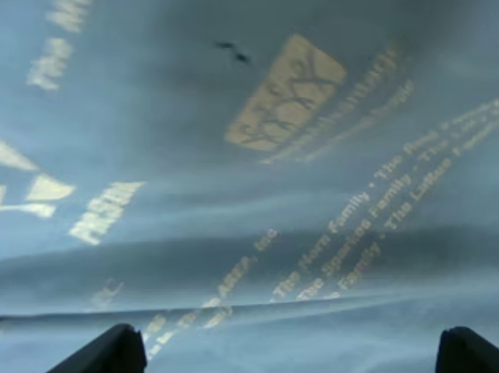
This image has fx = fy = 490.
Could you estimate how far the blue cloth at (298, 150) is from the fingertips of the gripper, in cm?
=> 8.6
